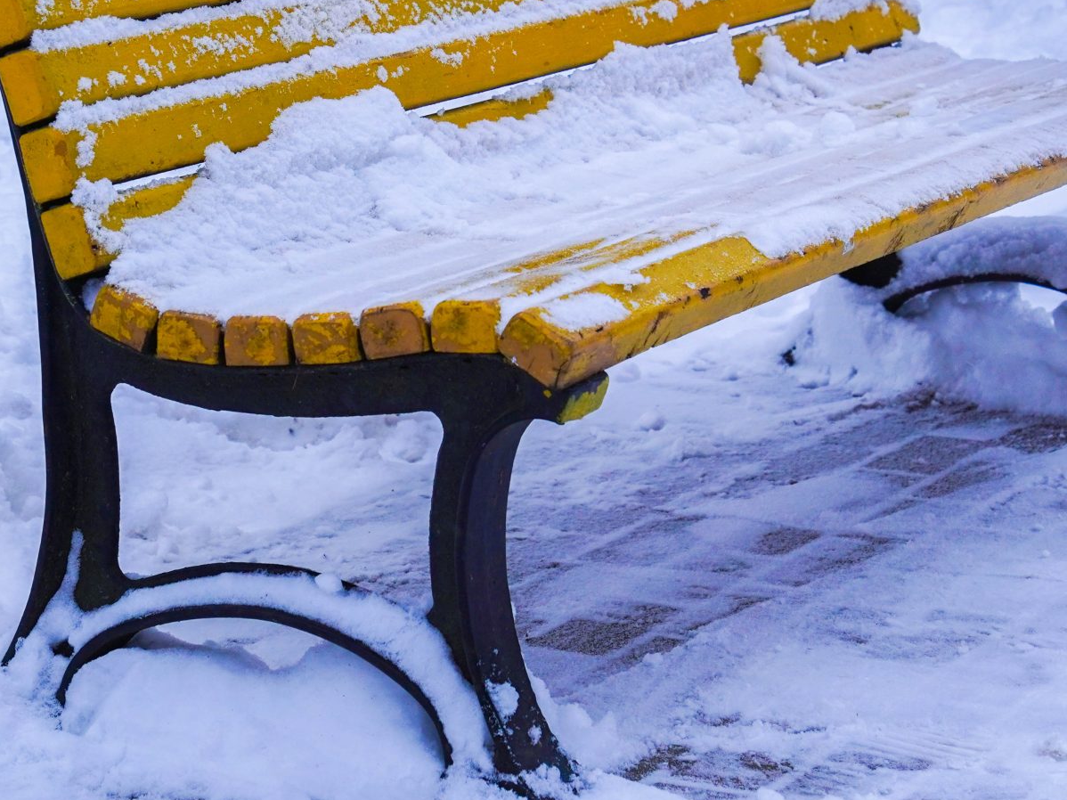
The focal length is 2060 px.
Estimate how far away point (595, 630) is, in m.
2.81
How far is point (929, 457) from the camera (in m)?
3.47
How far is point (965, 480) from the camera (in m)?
3.35
